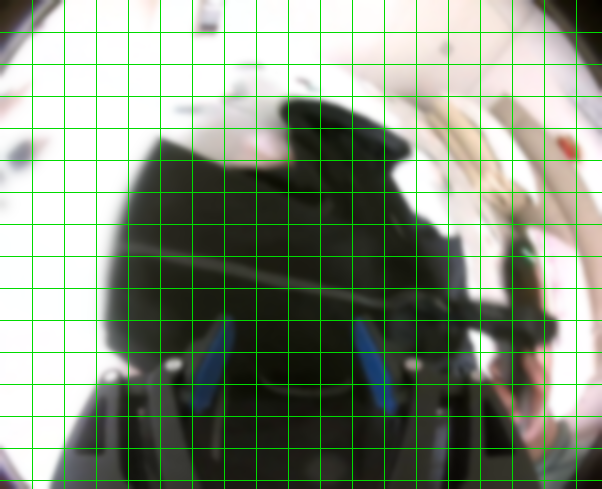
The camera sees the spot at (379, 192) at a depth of forty centimetres.
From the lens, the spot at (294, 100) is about forty-one centimetres away.
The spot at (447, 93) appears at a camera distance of ninety-one centimetres.
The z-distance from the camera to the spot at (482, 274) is fifty-two centimetres.
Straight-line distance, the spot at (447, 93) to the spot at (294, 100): one hundred twenty-four centimetres.
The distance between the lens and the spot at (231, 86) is fifty centimetres.
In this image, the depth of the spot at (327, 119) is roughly forty-four centimetres.
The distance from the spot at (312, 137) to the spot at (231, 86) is thirty-three centimetres.
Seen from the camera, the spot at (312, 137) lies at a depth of forty-one centimetres.
